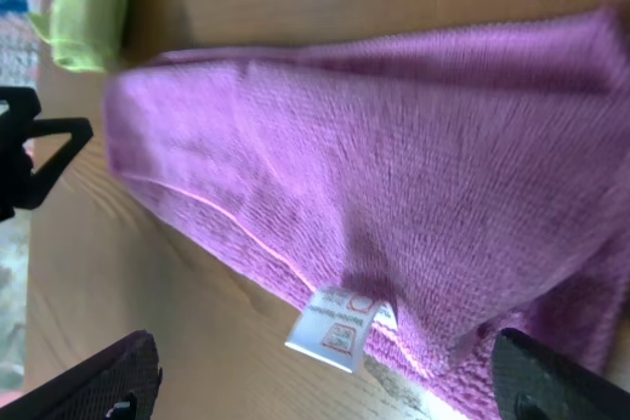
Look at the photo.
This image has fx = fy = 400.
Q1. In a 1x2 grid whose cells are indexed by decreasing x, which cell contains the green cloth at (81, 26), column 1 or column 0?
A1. column 1

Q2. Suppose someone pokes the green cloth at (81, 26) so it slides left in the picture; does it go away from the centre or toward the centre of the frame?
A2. away from the centre

